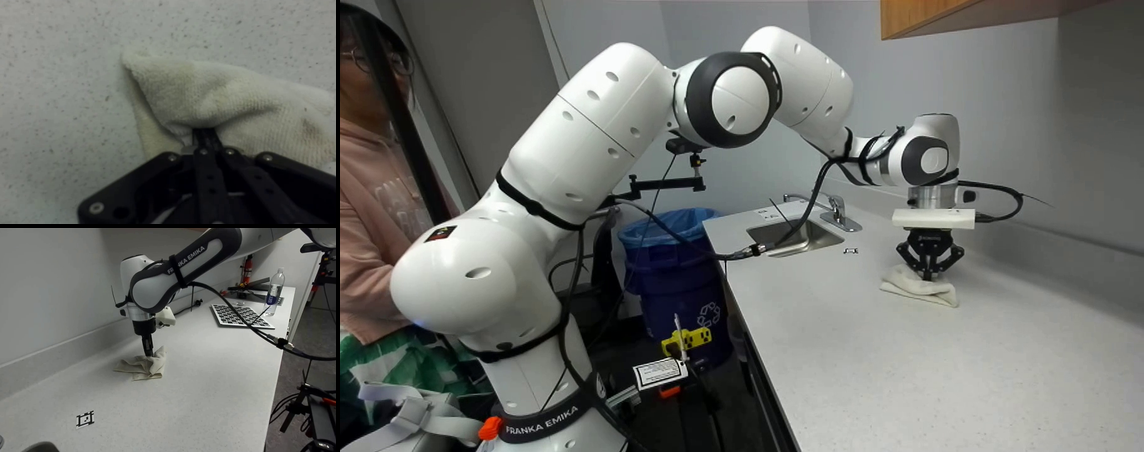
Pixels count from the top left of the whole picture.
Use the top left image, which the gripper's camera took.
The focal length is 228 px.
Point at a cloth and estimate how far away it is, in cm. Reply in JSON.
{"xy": [233, 90], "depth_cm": 14.3}
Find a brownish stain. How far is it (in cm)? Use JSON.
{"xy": [310, 129], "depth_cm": 14.8}
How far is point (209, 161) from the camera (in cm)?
11.7
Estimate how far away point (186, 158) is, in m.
0.129
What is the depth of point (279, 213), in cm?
7.5
